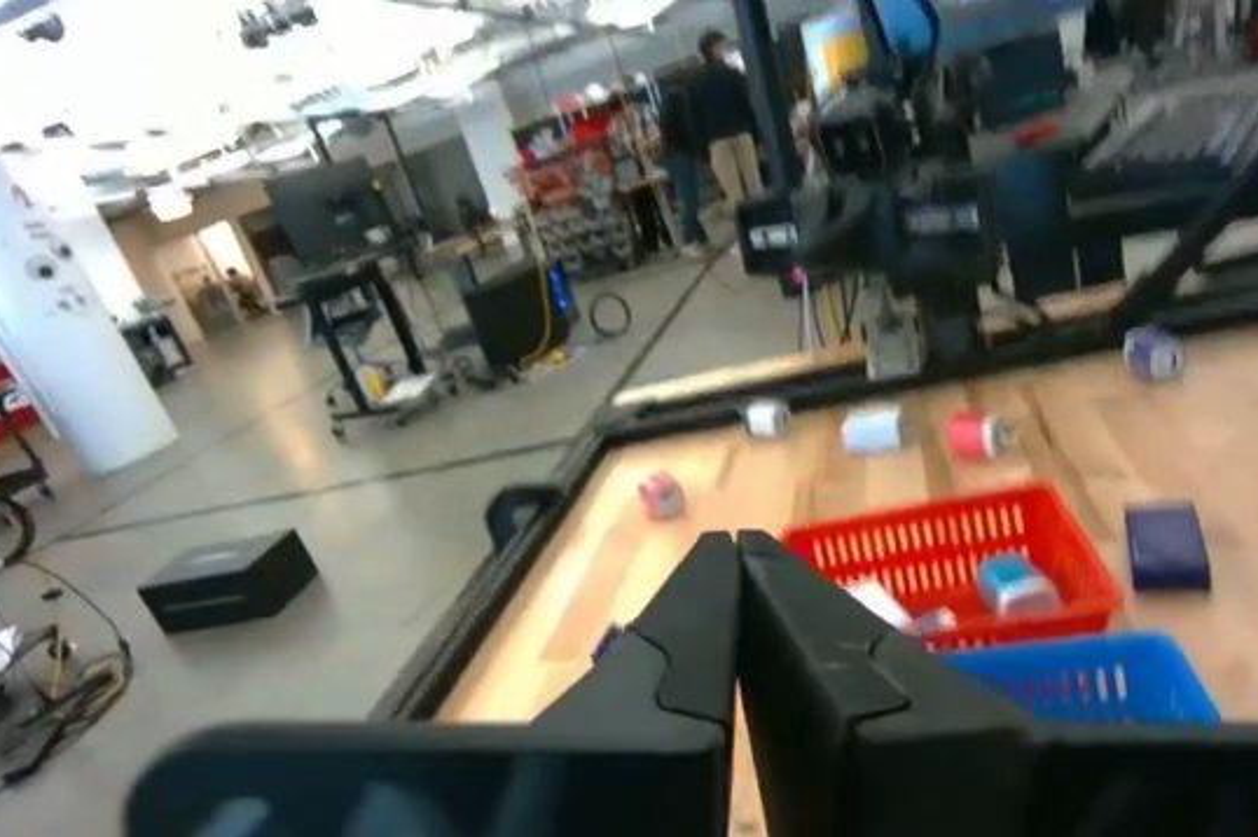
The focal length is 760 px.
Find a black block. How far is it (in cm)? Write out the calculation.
Location: (230, 583)
Opposite edges: (144, 598), (315, 567)
Size in the image = √((315 − 144)² + (598 − 567)²) = 174 px
Real size ≈ 61.4 cm
Distance from the camera = focal length × real size / size in the image = 760 × 61.4 / 174 = 268.2 cm
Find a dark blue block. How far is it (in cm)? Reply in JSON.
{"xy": [1165, 550], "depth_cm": 39.8}
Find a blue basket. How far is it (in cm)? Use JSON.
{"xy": [1104, 676], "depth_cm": 30.5}
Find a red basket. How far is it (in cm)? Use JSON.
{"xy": [917, 548], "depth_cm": 44.0}
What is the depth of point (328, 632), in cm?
239.7
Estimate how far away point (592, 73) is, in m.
4.978
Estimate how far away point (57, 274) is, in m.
4.475
